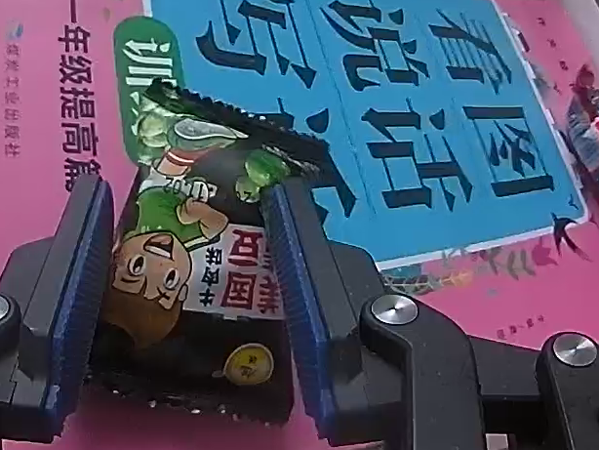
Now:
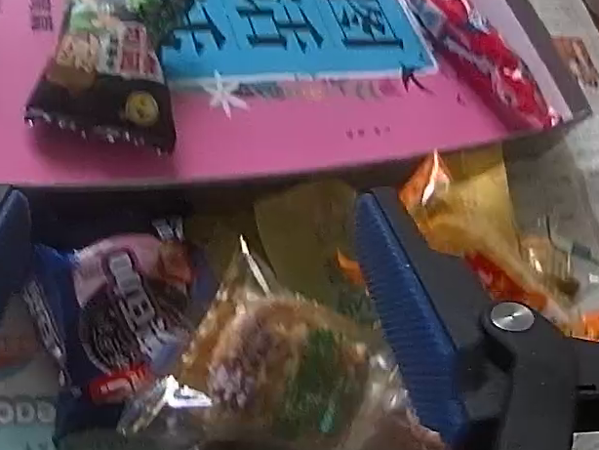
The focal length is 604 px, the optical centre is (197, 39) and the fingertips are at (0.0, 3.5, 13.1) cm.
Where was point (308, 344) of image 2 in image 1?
out of view
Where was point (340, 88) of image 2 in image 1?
[492, 263]
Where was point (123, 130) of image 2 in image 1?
[217, 399]
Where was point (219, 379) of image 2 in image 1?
out of view
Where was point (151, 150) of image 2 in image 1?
[256, 426]
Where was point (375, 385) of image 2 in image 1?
out of view
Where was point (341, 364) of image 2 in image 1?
out of view
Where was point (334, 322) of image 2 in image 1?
out of view
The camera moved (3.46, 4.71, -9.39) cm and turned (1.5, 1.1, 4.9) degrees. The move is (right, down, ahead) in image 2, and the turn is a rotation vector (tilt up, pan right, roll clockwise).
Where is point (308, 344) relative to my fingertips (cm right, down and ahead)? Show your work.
In image 1: out of view, so can't triangulate
Estimated depth ≈ 14.6 cm
Right of the camera ≈ 3.0 cm
Down from the camera ≈ 8.2 cm
Offset = (right, down, depth) - fingertips = (3.0, 8.2, 14.6) - (0.0, 3.5, 13.1) = (3.0, 4.7, 1.5) cm
Between the fingers? no
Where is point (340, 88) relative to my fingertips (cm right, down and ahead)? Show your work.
In image 1: (492, 263)
Lens distortion: too large to triangulate
Estimated depth ≈ 26.3 cm
Right of the camera ≈ 6.4 cm
Down from the camera ≈ 2.2 cm
Offset = (right, down, depth) - fingertips = (6.4, 2.2, 26.3) - (0.0, 3.5, 13.1) = (6.4, -1.3, 13.2) cm
Between the fingers? no
